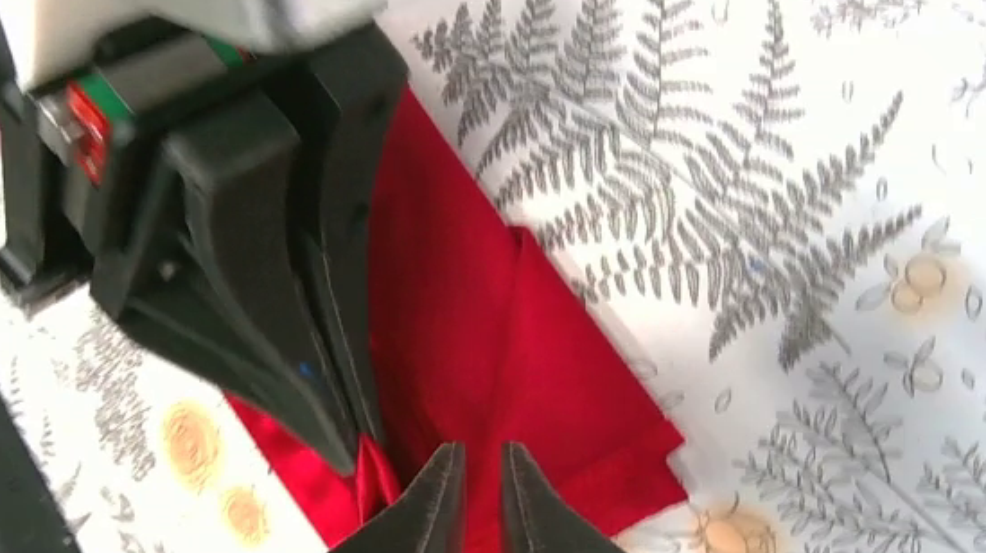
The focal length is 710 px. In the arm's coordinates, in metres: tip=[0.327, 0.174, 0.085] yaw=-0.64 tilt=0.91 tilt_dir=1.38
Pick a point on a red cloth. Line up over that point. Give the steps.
Red cloth: pixel (489, 352)
Where the gripper would land: (595, 418)
Offset right in the image: about -0.037 m
Offset up in the image: about 0.018 m
Image right, in the arm's axes = (cos(yaw), sin(yaw)) = (cos(-0.64), sin(-0.64)) = (0.802, -0.597)
Image up, in the arm's axes = (-sin(yaw), cos(yaw)) = (0.597, 0.802)
Move = offset right * image right + offset up * image up = -0.037 * (0.802, -0.597) + 0.018 * (0.597, 0.802) = (-0.019, 0.037) m
Target = tip + move = (0.327, 0.174) + (-0.019, 0.037) = (0.308, 0.211) m
Distance to move = sqrt((-0.019)^2 + 0.037^2) = 0.042 m
Lined up before the move (within 0.02 m)? 0.042 >= 0.02, so no
